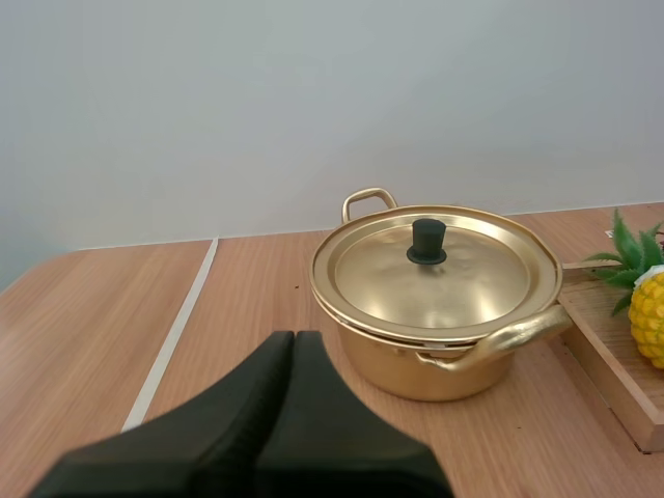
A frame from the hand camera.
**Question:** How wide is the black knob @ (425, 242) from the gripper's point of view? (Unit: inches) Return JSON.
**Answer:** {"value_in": 0.8}

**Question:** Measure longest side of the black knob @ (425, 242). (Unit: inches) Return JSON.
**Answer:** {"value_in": 1.2}

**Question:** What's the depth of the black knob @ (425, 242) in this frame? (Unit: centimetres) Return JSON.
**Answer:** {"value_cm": 26.8}

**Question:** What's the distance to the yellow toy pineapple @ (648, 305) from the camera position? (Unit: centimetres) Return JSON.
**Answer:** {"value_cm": 25.3}

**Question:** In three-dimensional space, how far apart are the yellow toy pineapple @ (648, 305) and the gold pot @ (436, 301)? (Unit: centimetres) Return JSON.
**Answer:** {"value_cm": 13.7}

